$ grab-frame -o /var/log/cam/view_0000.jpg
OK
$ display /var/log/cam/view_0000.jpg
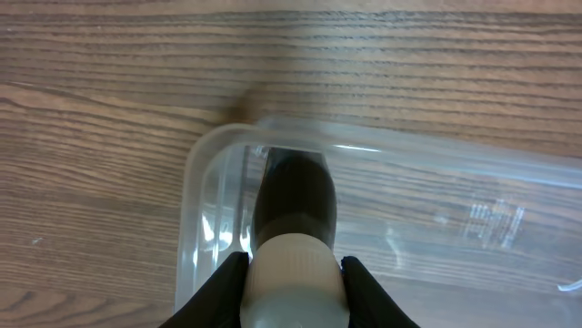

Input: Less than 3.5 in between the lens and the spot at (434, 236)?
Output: No.
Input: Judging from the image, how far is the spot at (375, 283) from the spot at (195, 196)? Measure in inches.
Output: The segment joining the spot at (375, 283) and the spot at (195, 196) has a length of 6.5 in.
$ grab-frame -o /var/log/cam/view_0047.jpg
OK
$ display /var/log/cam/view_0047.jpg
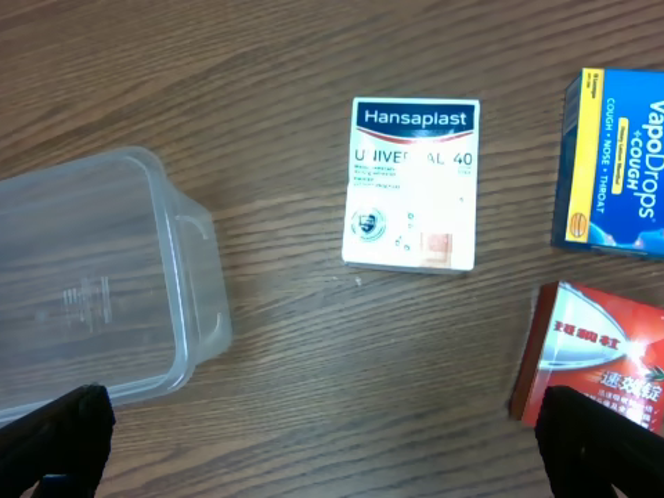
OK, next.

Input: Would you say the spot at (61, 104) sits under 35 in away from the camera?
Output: Yes.
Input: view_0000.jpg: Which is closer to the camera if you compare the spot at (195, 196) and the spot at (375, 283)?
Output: Between the spot at (195, 196) and the spot at (375, 283), the one more in the foreground is the spot at (375, 283).
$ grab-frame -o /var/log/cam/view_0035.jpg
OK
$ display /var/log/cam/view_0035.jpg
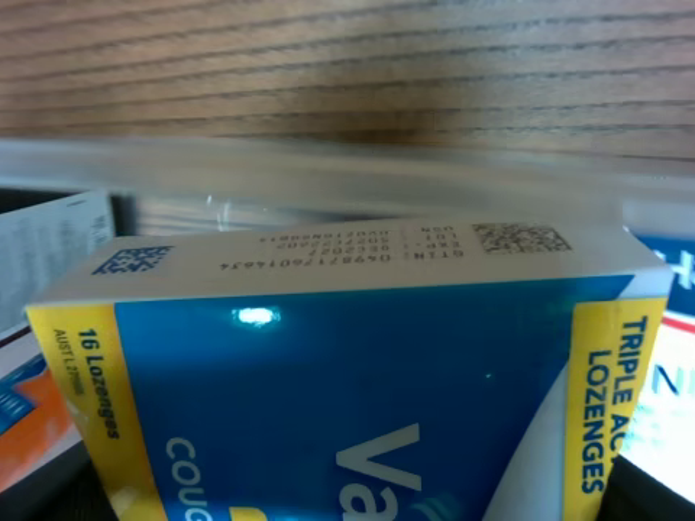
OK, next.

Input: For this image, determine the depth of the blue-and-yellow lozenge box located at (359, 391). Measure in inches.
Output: The depth of the blue-and-yellow lozenge box located at (359, 391) is 2.3 in.
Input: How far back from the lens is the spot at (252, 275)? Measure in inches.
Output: Looking through the camera, the spot at (252, 275) is about 2.3 in away.
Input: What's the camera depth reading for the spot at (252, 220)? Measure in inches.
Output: From where the picture was taken, the spot at (252, 220) is about 6.3 in away.
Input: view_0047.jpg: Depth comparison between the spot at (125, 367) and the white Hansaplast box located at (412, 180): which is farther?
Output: Of the spot at (125, 367) and the white Hansaplast box located at (412, 180), the one with the larger depth is the spot at (125, 367).
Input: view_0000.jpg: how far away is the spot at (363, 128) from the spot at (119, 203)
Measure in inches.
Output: The straight-line distance between the spot at (119, 203) and the spot at (363, 128) is 7.1 in.
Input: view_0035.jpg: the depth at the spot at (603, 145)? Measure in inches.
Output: The picture puts the spot at (603, 145) at a depth of 5.5 in.
